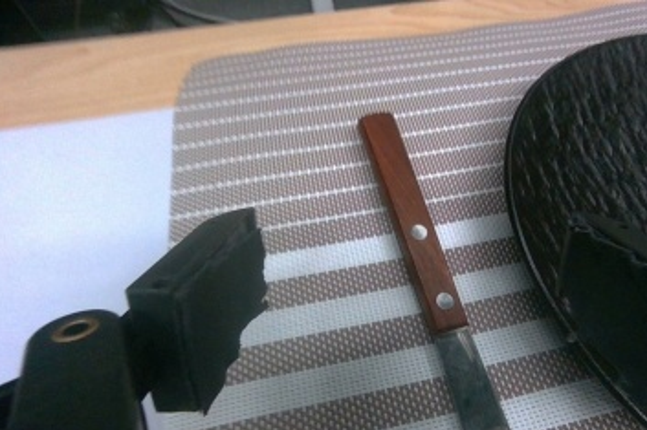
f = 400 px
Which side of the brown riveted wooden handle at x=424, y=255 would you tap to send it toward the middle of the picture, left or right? Right
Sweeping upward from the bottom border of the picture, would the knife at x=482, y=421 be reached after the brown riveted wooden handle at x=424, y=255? No
